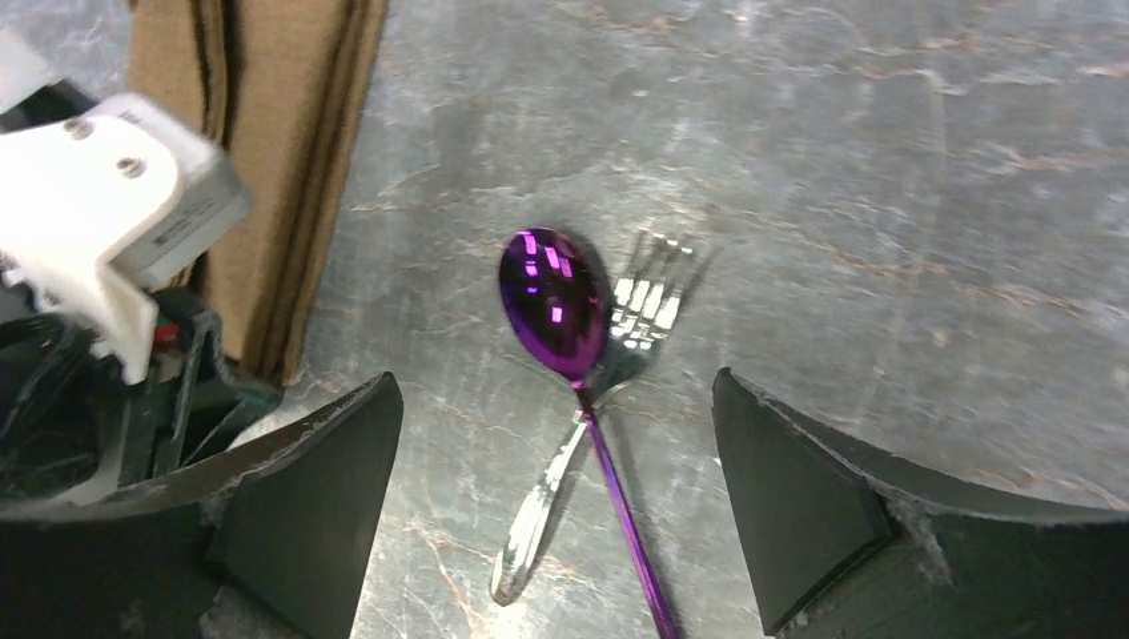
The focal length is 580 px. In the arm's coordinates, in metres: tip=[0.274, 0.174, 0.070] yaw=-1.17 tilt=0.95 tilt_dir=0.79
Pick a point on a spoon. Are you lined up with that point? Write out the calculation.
Spoon: pixel (554, 300)
Spot straight below the gripper: (636, 363)
Gap right in the image ≈ -0.022 m
Gap up in the image ≈ 0.022 m
Image right, in the arm's axes = (cos(yaw), sin(yaw)) = (cos(-1.17), sin(-1.17)) = (0.390, -0.921)
Image up, in the arm's axes = (-sin(yaw), cos(yaw)) = (0.921, 0.390)
Move = gap right × image right + gap up × image up = -0.022 × (0.390, -0.921) + 0.022 × (0.921, 0.390) = (0.012, 0.029) m
New position = tip + move = (0.274, 0.174) + (0.012, 0.029) = (0.286, 0.203) m
Distance to move = √(0.012² + 0.029²) = 0.031 m
Lined up (within 0.02 m)? 0.031 ≥ 0.02, so no
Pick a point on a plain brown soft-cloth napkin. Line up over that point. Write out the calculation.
Plain brown soft-cloth napkin: pixel (252, 65)
Spot straight below the gripper: (636, 363)
Gap right in the image ≈ -0.192 m
Gap up in the image ≈ 0.136 m
Image right, in the arm's axes = (cos(yaw), sin(yaw)) = (cos(-1.17), sin(-1.17)) = (0.390, -0.921)
Image up, in the arm's axes = (-sin(yaw), cos(yaw)) = (0.921, 0.390)
Move = gap right × image right + gap up × image up = -0.192 × (0.390, -0.921) + 0.136 × (0.921, 0.390) = (0.050, 0.230) m
New position = tip + move = (0.274, 0.174) + (0.050, 0.230) = (0.324, 0.404) m
Distance to move = √(0.050² + 0.230²) = 0.235 m
Lined up before the move (within 0.02 m)? 0.235 ≥ 0.02, so no
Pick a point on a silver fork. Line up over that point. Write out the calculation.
Silver fork: pixel (653, 282)
Spot straight below the gripper: (636, 363)
Gap right in the image ≈ 0.005 m
Gap up in the image ≈ 0.028 m
Image right, in the arm's axes = (cos(yaw), sin(yaw)) = (cos(-1.17), sin(-1.17)) = (0.390, -0.921)
Image up, in the arm's axes = (-sin(yaw), cos(yaw)) = (0.921, 0.390)
Move = gap right × image right + gap up × image up = 0.005 × (0.390, -0.921) + 0.028 × (0.921, 0.390) = (0.028, 0.006) m
New position = tip + move = (0.274, 0.174) + (0.028, 0.006) = (0.302, 0.180) m
Distance to move = √(0.028² + 0.006²) = 0.029 m
Lined up before the move (within 0.02 m)? 0.029 ≥ 0.02, so no
